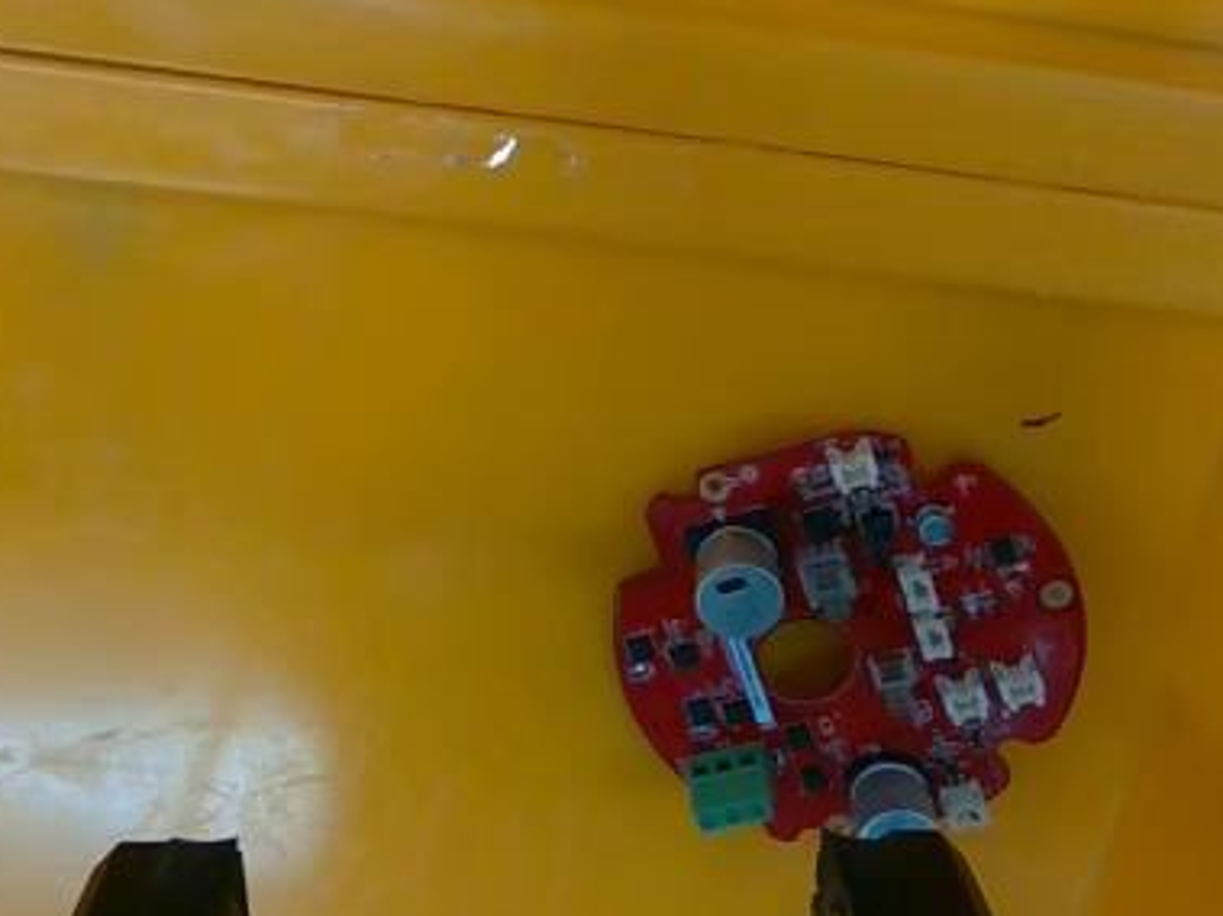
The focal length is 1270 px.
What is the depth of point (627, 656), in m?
0.26
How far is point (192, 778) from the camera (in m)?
0.26
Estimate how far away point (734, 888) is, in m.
0.28
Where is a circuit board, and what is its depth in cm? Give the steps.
Pixel: (950, 620)
Edges: (617, 635), (1082, 635)
Size in the image = 1082 - 617 = 465 px
Real size ~ 9.0 cm
Depth = focal length * real size / size in the image = 1270 * 9.0 / 465 = 24.6 cm
